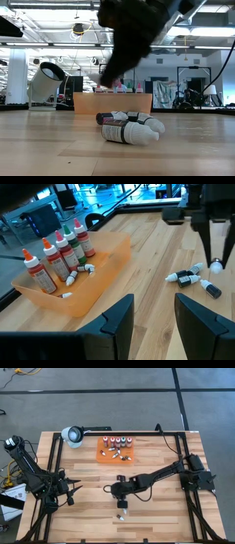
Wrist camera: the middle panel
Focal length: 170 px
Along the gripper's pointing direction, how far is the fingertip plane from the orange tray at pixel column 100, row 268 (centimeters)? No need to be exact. 24 cm
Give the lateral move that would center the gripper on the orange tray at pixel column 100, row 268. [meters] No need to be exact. 0.10 m left
